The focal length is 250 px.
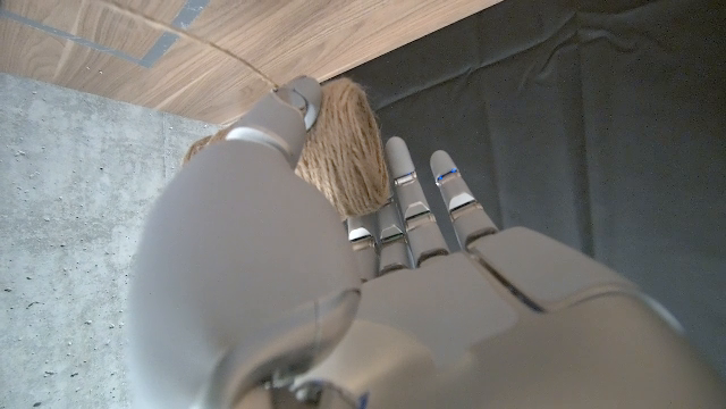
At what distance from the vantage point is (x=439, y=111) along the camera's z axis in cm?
40.3

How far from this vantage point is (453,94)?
0.390 metres

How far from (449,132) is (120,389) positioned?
87.9 cm

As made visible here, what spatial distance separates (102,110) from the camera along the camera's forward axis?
1.927 ft

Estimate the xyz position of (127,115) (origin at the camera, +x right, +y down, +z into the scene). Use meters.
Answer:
(-0.569, -0.218, 0.624)

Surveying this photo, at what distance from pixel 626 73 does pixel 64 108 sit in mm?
959

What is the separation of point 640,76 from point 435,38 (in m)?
0.257

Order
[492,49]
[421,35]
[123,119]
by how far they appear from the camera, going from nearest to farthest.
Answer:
[492,49], [421,35], [123,119]

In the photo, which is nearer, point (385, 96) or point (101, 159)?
point (385, 96)

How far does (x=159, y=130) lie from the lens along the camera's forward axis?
2.223ft

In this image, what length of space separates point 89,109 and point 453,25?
0.776 m

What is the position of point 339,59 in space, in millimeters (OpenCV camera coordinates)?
(-34, -263, 477)

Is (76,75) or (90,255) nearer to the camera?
(76,75)

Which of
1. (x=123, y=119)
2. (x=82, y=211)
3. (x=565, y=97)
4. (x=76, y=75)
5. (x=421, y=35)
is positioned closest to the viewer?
(x=565, y=97)

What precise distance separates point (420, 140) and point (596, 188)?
0.764 ft

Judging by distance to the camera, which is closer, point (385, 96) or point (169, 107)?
point (385, 96)

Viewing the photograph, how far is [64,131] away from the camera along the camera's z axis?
1.760ft

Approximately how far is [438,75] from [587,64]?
181 mm

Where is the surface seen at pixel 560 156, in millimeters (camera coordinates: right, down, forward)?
(252, -62, 312)

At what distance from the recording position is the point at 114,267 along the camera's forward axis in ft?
1.945

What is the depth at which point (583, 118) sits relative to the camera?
299 millimetres

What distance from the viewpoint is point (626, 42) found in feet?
0.918

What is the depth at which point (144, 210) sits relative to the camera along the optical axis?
2.112 feet
